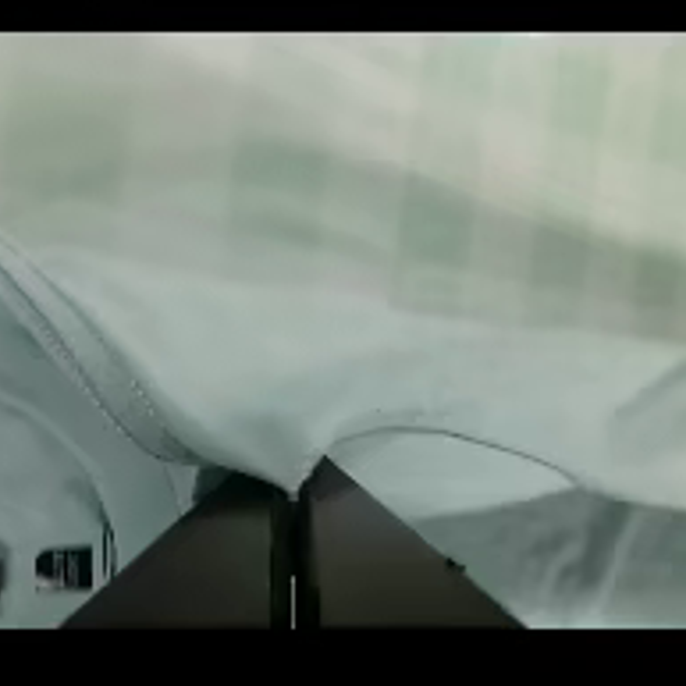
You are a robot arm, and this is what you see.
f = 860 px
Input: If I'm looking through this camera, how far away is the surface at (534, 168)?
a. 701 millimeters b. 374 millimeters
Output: b. 374 millimeters
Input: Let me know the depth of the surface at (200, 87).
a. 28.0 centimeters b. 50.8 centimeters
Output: a. 28.0 centimeters
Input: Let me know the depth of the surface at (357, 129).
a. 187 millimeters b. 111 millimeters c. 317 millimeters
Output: c. 317 millimeters
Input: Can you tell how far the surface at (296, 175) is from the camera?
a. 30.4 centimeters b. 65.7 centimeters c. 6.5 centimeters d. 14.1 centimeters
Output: a. 30.4 centimeters
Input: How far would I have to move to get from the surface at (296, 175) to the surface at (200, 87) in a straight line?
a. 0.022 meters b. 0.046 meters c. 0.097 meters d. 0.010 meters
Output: b. 0.046 meters
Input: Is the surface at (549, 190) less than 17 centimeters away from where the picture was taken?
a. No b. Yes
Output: a. No
